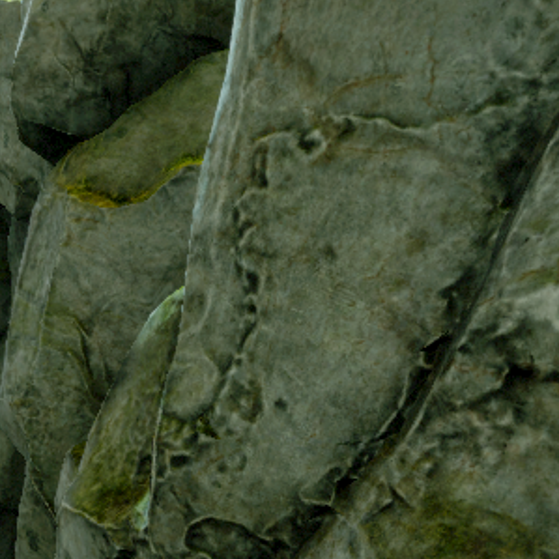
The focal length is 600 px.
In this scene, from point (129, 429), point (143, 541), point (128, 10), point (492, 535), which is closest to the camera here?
point (492, 535)

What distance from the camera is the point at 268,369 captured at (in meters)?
2.74

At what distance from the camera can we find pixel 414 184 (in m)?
2.62

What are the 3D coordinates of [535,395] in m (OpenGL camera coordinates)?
(0.82, -0.40, -2.12)

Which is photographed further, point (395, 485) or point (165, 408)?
point (165, 408)

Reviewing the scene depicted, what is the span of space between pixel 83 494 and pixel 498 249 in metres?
2.43

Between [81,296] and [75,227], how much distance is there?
648 mm

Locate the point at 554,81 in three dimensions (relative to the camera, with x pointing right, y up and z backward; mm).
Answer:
(928, 654, -2553)

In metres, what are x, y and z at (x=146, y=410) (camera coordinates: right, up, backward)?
(-0.78, -0.77, -3.38)

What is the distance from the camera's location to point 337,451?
2.57 meters

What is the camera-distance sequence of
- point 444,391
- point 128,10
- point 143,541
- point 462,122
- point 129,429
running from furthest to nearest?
1. point 128,10
2. point 129,429
3. point 143,541
4. point 462,122
5. point 444,391

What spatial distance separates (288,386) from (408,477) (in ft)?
2.12

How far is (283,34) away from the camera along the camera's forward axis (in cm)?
276

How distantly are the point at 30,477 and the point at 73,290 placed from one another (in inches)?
74.1

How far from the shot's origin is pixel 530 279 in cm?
215

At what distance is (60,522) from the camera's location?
10.8ft

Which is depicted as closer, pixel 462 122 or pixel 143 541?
pixel 462 122

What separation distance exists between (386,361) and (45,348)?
395 cm

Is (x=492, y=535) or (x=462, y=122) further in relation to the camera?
(x=462, y=122)

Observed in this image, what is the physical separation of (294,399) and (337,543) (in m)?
0.64

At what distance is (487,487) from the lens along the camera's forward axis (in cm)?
217

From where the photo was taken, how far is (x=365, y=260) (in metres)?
2.64

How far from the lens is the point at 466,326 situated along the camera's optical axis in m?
2.30
